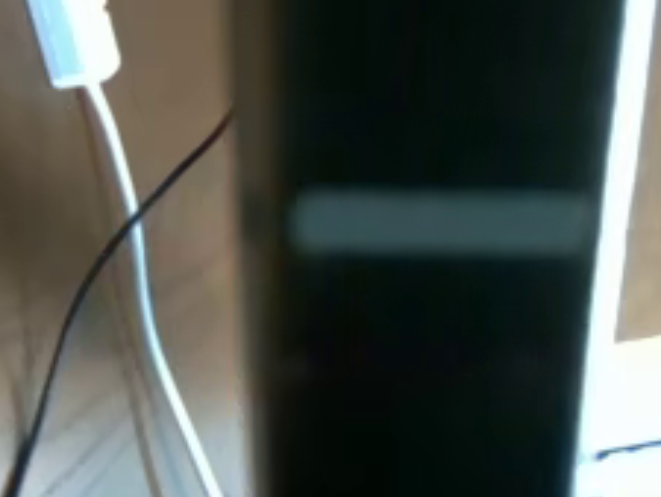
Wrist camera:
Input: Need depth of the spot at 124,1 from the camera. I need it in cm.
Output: Roughly 69 cm from the viewpoint.
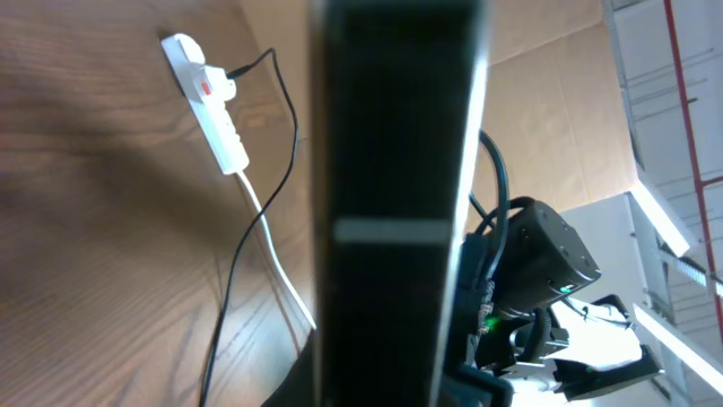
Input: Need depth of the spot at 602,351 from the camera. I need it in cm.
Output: Roughly 35 cm from the viewpoint.
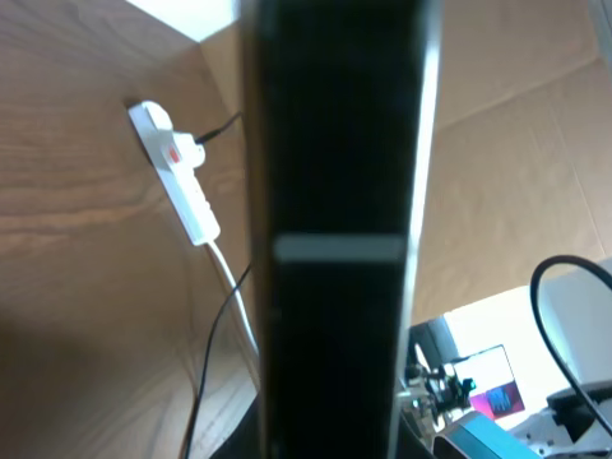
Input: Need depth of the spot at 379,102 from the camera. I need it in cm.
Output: Roughly 5 cm from the viewpoint.
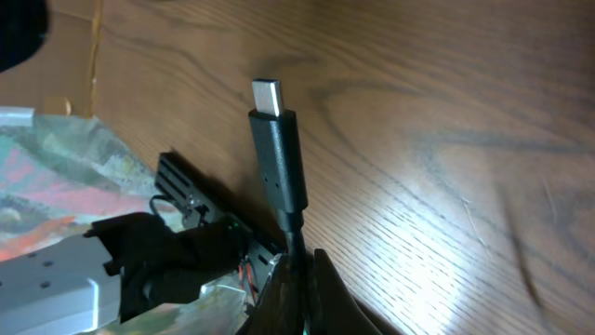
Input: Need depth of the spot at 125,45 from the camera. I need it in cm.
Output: Roughly 56 cm from the viewpoint.
